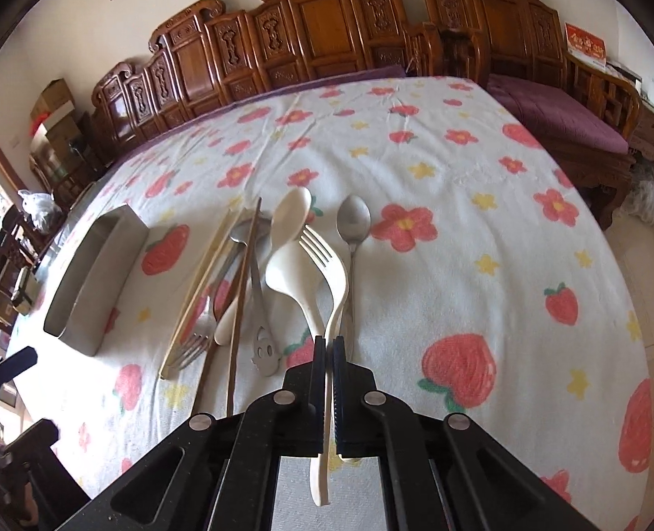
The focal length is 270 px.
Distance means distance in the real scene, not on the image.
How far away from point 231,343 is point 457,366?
153 millimetres

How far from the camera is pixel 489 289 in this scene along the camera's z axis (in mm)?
165

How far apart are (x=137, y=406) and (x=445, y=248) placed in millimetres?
296

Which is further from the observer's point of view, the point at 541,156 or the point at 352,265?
the point at 541,156

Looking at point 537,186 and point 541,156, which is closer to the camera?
point 537,186

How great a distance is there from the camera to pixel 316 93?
50.3cm

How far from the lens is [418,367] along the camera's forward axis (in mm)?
148

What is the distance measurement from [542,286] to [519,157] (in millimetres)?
190

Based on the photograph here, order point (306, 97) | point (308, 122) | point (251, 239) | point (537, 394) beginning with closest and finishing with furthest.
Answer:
point (537, 394)
point (251, 239)
point (308, 122)
point (306, 97)

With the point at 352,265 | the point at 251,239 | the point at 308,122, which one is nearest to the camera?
the point at 352,265

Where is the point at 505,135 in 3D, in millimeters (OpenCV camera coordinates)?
(246, -185, 278)

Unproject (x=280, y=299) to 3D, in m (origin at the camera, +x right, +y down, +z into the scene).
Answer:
(-0.036, 0.026, 0.202)

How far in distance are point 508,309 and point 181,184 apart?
46.4cm

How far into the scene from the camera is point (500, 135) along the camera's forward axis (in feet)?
0.91

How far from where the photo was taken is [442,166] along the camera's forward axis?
25.6 cm

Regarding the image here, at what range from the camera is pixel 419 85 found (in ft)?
1.42

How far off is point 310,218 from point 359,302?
0.10m

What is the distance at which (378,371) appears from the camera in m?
0.15

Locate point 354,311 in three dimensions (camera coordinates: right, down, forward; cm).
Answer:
(1.9, 3.2, 18.2)

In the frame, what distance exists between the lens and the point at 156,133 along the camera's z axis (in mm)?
1261

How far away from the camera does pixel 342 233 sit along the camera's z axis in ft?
0.73

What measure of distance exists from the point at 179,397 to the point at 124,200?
50.2 centimetres

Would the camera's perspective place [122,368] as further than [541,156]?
No
